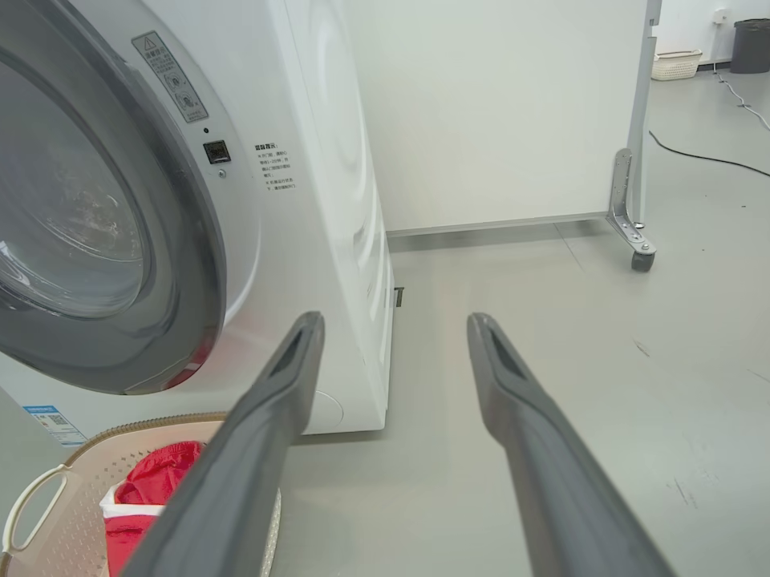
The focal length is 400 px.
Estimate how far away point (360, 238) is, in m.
0.565
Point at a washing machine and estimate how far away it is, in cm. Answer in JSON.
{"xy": [36, 231], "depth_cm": 47.4}
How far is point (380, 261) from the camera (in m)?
0.723
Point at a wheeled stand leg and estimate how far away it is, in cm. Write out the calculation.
Location: (642, 261)
Edge pixels: (614, 165), (640, 271)
Size in pixels = √((640 - 614)² + (271 - 165)²) = 109 px
Actual size ≈ 24.9 cm
Depth = focal length · actual size / size in pixels = 400 · 24.9 / 109 = 91.4 cm
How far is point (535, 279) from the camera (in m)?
0.897
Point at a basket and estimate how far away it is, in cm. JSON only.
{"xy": [61, 551], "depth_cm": 45.0}
